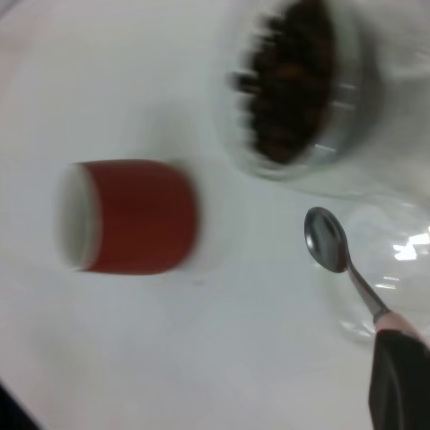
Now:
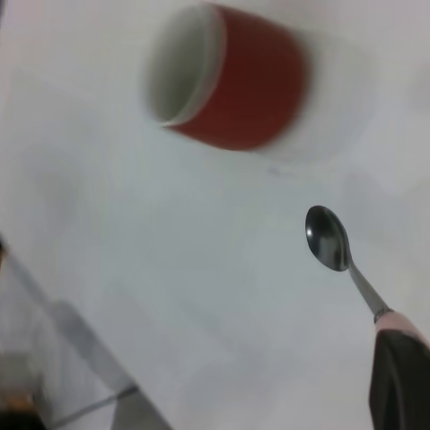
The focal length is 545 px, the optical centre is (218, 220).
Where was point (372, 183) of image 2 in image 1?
[264, 269]
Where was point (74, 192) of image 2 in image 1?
[59, 344]
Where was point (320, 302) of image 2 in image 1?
[255, 396]
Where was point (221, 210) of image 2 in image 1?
[165, 328]
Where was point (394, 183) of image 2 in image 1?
[279, 265]
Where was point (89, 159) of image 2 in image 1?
[65, 309]
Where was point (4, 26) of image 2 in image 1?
out of view
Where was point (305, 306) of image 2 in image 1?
[245, 403]
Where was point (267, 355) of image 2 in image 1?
out of view
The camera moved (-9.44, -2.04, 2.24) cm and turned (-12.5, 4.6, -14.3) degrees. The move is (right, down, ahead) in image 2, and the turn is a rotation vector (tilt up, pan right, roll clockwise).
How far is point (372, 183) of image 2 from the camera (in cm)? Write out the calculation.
Same point in image 1: (264, 269)
Lens distortion: small
Without the rotation = (264, 269) rotated by (12.5, -4.6, 14.3) degrees = (222, 155)
Parallax in x = 222 − 372 = -150 px
Pixels from centre = 222 − 218 = 4 px
Depth = (focal length × move right − pixels from centre × move ahead) / parallax = (545 × (-9.44) − 4 × 2.24) / (-150) = (-5144.8 − 8.96) / (-150) = -5153.76 / (-150) = 34.4 cm
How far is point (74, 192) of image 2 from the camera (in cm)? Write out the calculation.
Same point in image 1: (59, 344)
Lens distortion: small
Without the rotation = (59, 344) rotated by (12.5, -4.6, 14.3) degrees = (2, 177)
Parallax in x = 2 − 74 = -72 px
Pixels from centre = 2 − 218 = -216 px
Depth = (focal length × move right − pixels from centre × move ahead) / parallax = (545 × (-9.44) − (-216) × 2.24) / (-72) = (-5144.8 − (-483.84)) / (-72) = -4660.96 / (-72) = 64.7 cm
